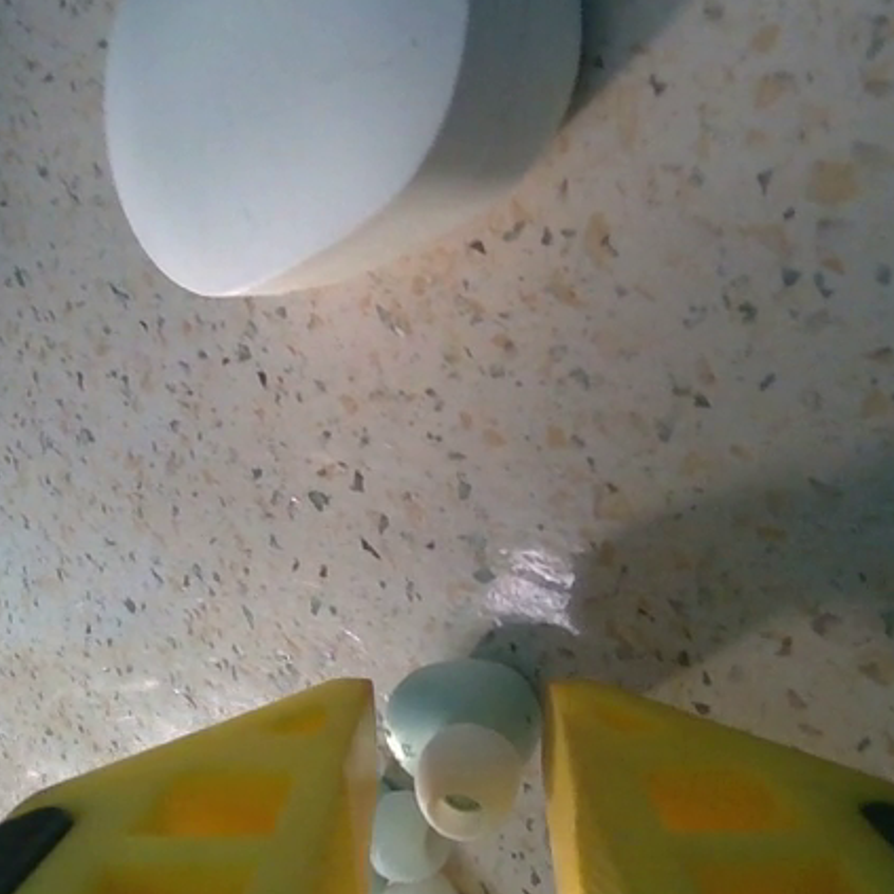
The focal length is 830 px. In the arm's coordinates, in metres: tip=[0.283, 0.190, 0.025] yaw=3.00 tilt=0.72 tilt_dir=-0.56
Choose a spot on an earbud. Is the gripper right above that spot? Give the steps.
Earbud: at (455, 747)
Going straight down, the gripper lands at: (470, 713)
Gap right in the image ≈ -0.001 m
Gap up in the image ≈ -0.003 m
Image right, in the arm's axes = (cos(yaw), sin(yaw)) = (cos(3.00), sin(3.00)) = (-0.990, 0.141)
Image up, in the arm's axes = (-sin(yaw), cos(yaw)) = (-0.141, -0.990)
Move = gap right × image right + gap up × image up = -0.001 × (-0.990, 0.141) + (-0.003) × (-0.141, -0.990) = (0.001, 0.003) m
Goal = tip + move = (0.283, 0.190) + (0.001, 0.003) = (0.284, 0.193) m
Distance to move = √(0.001² + 0.003²) = 0.003 m
Lined up (within 0.02 m)? 0.003 < 0.02, so yes
